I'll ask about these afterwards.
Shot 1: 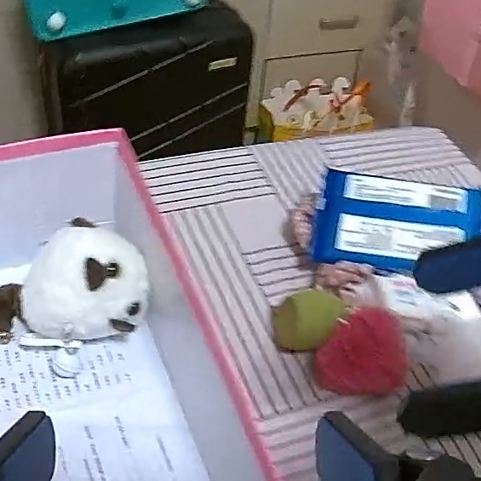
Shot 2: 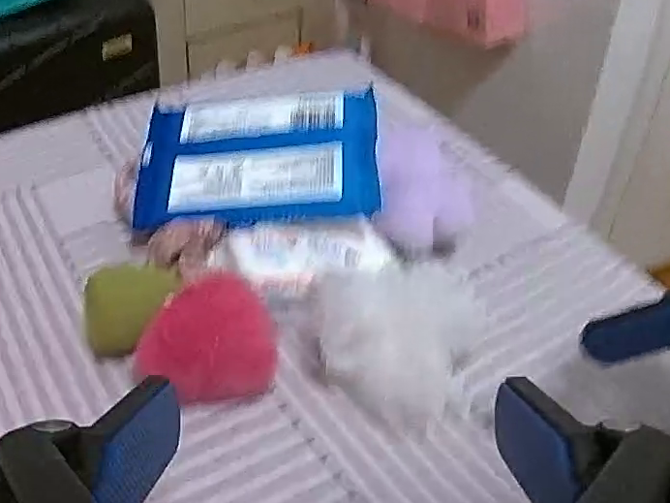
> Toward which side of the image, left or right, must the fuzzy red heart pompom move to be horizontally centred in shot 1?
left
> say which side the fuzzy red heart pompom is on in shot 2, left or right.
left
